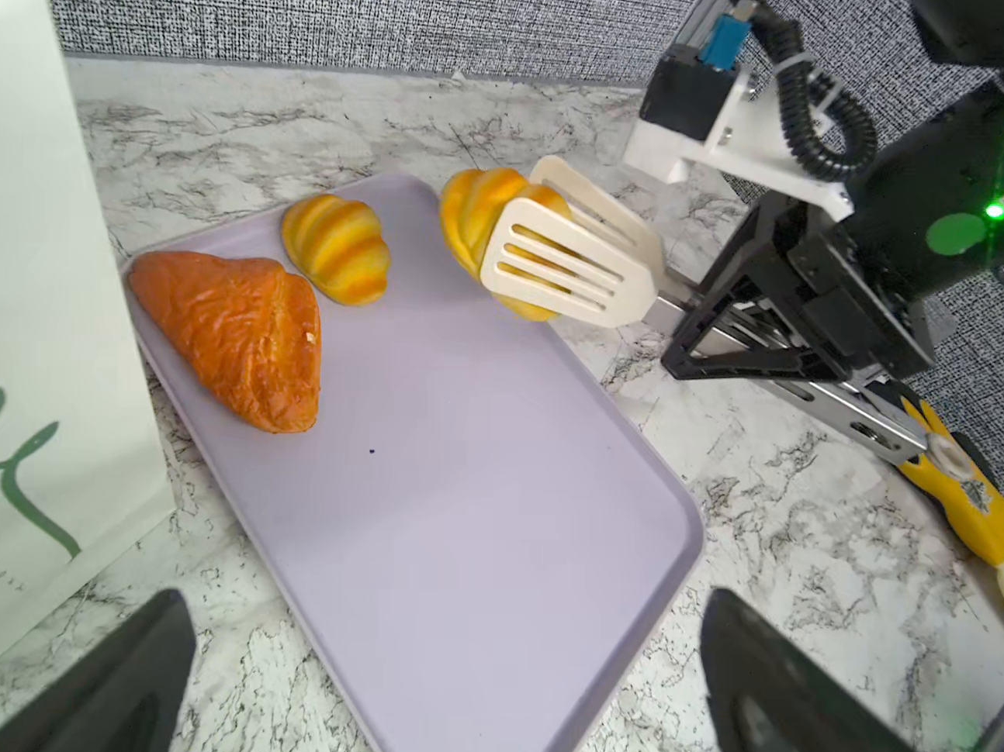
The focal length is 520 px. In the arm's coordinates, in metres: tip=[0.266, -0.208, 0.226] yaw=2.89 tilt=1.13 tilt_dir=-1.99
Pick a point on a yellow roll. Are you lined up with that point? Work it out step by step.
Yellow roll: pixel (468, 208)
Where the gripper would land if it went straight down: (293, 694)
Gap right in the image ≈ 0.047 m
Gap up in the image ≈ 0.201 m
Image right, in the arm's axes = (cos(yaw), sin(yaw)) = (cos(2.89), sin(2.89)) = (-0.969, 0.249)
Image up, in the arm's axes = (-sin(yaw), cos(yaw)) = (-0.249, -0.969)
Move = gap right × image right + gap up × image up = 0.047 × (-0.969, 0.249) + 0.201 × (-0.249, -0.969) = (-0.096, -0.183) m
New position = tip + move = (0.266, -0.208) + (-0.096, -0.183) = (0.170, -0.391) m
Length of the move = √((-0.096)² + (-0.183)²) = 0.207 m
Lined up (within 0.02 m)? 0.207 ≥ 0.02, so no
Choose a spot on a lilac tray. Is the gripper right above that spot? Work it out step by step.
Lilac tray: pixel (479, 529)
Where the gripper would land if it went straight down: (293, 694)
Gap right in the image ≈ 0.105 m
Gap up in the image ≈ 0.083 m
Image right, in the arm's axes = (cos(yaw), sin(yaw)) = (cos(2.89), sin(2.89)) = (-0.969, 0.249)
Image up, in the arm's axes = (-sin(yaw), cos(yaw)) = (-0.249, -0.969)
Move = gap right × image right + gap up × image up = 0.105 × (-0.969, 0.249) + 0.083 × (-0.249, -0.969) = (-0.122, -0.054) m
New position = tip + move = (0.266, -0.208) + (-0.122, -0.054) = (0.144, -0.262) m
Length of the move = √((-0.122)² + (-0.054)²) = 0.133 m
Lined up (within 0.02 m)? 0.133 ≥ 0.02, so no
